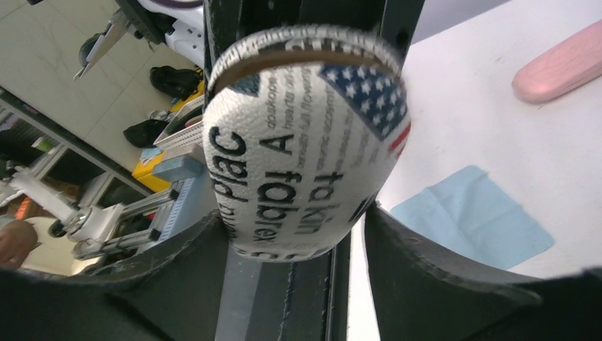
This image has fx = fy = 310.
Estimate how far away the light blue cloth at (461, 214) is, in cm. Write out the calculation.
Physical size ≈ 13.8 cm
Edge pixels: (431, 186), (515, 264)
Apparent size = sqrt((515 - 431)^2 + (264 - 186)^2) = 115 px
Depth = focal length * physical size / apparent size = 310 * 13.8 / 115 = 37.2 cm
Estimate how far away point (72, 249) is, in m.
1.020
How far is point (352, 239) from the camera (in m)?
0.450
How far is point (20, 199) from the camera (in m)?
2.357
